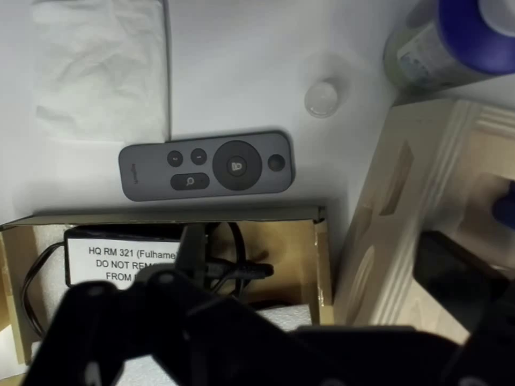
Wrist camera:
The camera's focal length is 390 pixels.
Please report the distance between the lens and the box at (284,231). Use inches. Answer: It's about 12.0 inches away.
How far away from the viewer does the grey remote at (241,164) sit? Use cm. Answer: Its depth is about 30.3 centimeters.
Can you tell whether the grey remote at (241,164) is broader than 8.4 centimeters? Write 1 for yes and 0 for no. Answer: 0
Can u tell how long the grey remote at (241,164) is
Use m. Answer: About 0.140 meters, I think.
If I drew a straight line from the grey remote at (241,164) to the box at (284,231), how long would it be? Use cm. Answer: About 6.2 centimeters.
